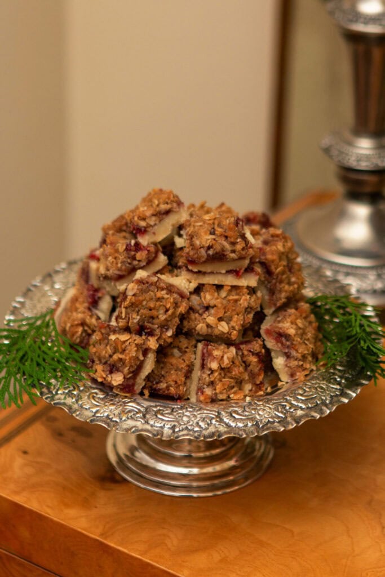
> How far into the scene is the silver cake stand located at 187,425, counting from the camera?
94.3 cm, roughly.
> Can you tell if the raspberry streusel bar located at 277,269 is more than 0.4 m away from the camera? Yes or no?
Yes
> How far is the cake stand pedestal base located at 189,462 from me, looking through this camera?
Close to 106.2 cm.
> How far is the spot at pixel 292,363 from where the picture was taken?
101.1 cm from the camera.
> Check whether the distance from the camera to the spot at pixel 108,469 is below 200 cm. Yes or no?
Yes
